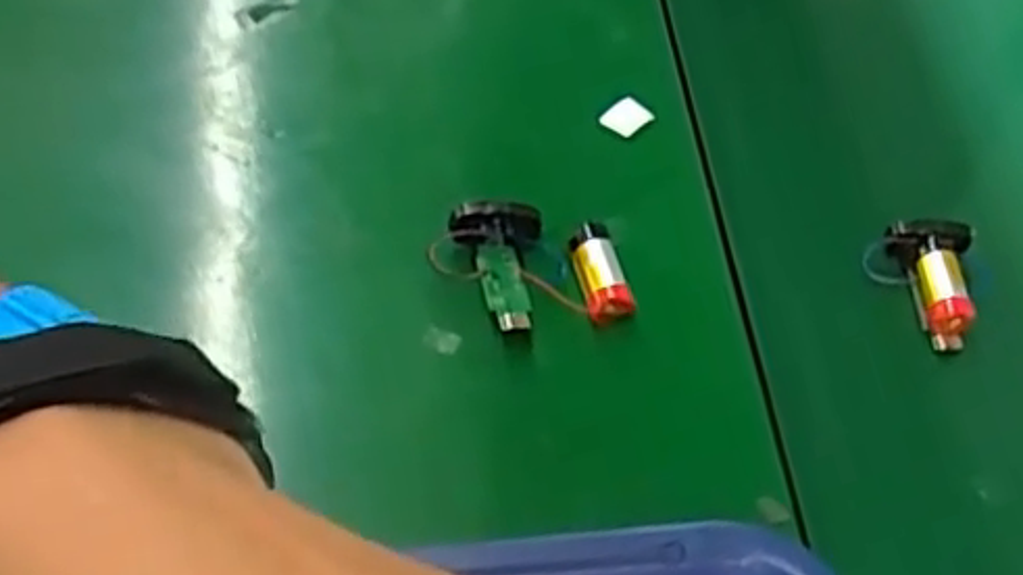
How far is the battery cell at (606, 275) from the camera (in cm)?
43.8
